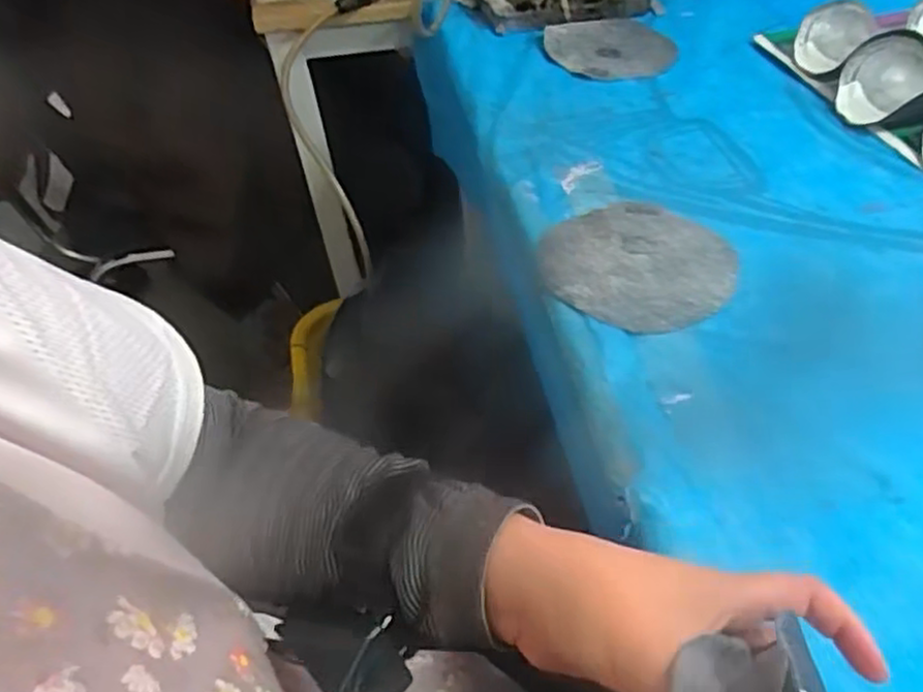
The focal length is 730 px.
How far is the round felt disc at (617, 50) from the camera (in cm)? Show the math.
Edge pixels: (543, 50), (677, 50)
Real size ≈ 14.8 cm
Apparent size = 677 - 543 = 134 px
Depth = focal length × real size / apparent size = 730 × 14.8 / 134 = 80.6 cm
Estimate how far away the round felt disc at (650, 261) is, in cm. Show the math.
Edge pixels: (547, 230), (723, 306)
Real size ≈ 14.8 cm
Apparent size = √((723 - 547)² + (306 - 230)²) = 192 px
Depth = focal length × real size / apparent size = 730 × 14.8 / 192 = 56.3 cm
